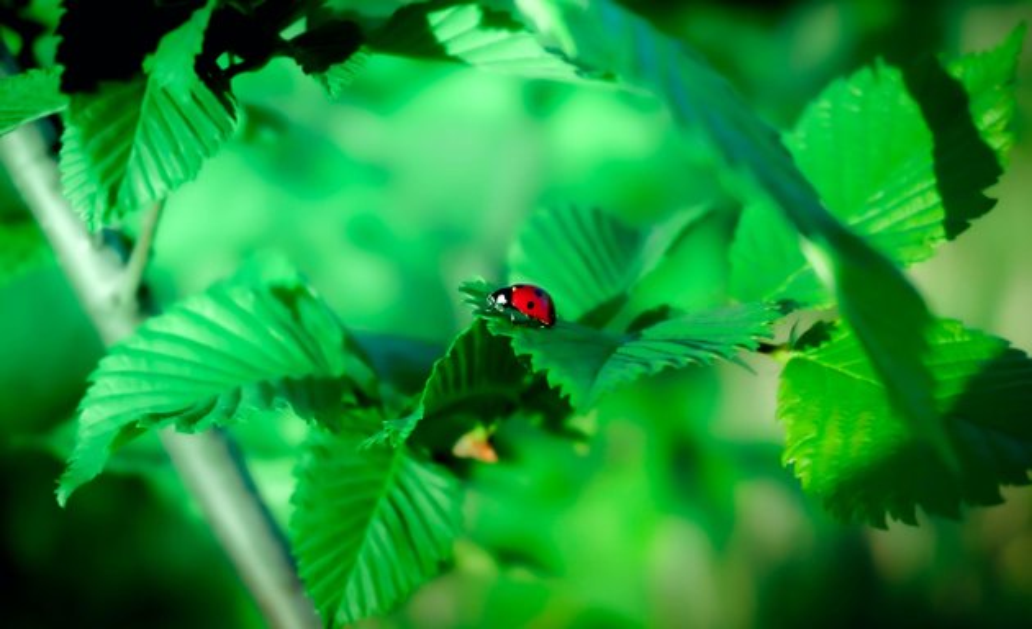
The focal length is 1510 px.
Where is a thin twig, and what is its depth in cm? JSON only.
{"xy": [141, 251], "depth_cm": 18.5}
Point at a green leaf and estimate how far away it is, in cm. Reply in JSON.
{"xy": [629, 351], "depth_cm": 15.7}
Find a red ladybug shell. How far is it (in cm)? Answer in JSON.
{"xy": [526, 302], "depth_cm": 17.6}
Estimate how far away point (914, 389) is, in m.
0.130
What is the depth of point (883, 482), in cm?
16.1
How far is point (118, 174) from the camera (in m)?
0.158
